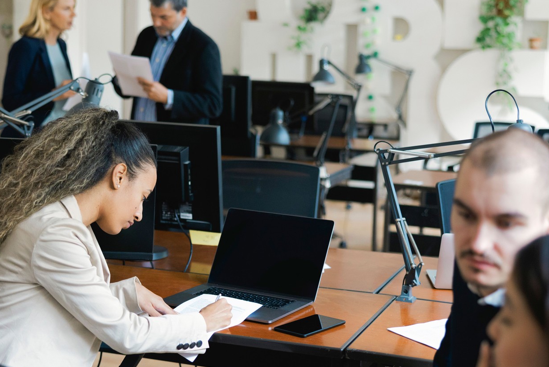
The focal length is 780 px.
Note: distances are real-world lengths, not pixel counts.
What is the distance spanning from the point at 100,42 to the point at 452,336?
677cm

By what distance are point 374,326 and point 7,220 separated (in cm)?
93

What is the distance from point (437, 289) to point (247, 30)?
6.06 m

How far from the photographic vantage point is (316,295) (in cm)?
221

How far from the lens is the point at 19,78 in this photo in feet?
13.1

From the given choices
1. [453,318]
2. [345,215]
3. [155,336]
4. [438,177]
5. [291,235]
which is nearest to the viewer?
[453,318]

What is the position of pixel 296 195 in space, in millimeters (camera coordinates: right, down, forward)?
(86, 47, 3056)

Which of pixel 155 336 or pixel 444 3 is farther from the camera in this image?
pixel 444 3

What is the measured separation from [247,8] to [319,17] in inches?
35.2

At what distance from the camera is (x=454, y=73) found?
7.50 m

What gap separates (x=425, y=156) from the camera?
2055 mm

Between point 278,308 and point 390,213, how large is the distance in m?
2.35

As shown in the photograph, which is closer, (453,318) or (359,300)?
(453,318)

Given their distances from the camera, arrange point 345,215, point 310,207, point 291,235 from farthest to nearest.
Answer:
point 345,215 → point 310,207 → point 291,235

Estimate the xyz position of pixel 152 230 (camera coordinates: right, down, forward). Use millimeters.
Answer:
(-394, 153, 2520)

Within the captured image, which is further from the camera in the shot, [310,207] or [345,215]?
[345,215]

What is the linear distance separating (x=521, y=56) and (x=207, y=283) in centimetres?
570

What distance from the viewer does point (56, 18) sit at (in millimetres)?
4258

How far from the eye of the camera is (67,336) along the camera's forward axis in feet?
5.57

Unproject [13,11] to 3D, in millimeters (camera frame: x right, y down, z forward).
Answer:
(-2006, -1317, 6066)

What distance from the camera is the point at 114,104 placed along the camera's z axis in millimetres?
7662

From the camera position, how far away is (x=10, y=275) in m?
1.70

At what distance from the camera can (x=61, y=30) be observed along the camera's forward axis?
4.32 m
